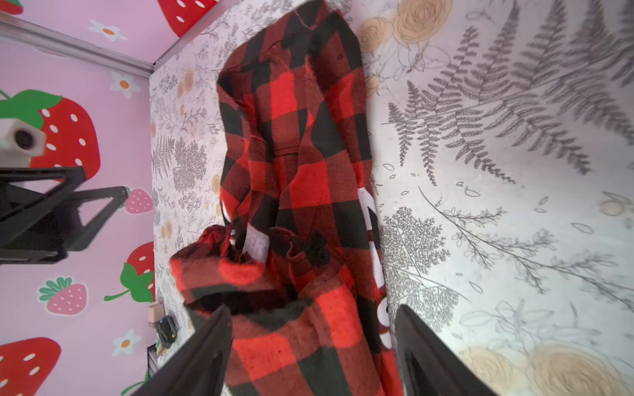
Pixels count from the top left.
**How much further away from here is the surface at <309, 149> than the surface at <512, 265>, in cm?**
7.3 centimetres.

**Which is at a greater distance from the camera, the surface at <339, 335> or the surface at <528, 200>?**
The surface at <339, 335>.

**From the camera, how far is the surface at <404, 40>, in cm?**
17.4 centimetres.

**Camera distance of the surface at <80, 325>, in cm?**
53.0 centimetres.

